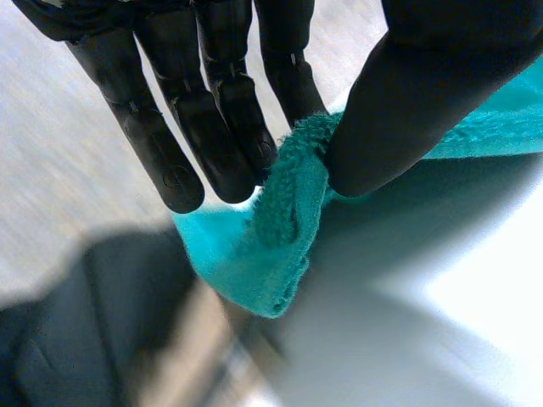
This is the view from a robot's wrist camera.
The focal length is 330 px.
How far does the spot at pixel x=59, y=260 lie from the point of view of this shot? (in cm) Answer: 53.0 cm
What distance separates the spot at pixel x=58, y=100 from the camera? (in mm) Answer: 518 mm
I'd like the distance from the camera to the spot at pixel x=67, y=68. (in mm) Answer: 519 mm
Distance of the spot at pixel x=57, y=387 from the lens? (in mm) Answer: 160 mm
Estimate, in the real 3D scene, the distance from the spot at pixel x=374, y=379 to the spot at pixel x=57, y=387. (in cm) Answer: 15.1 cm
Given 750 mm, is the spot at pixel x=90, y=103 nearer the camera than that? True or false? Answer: true
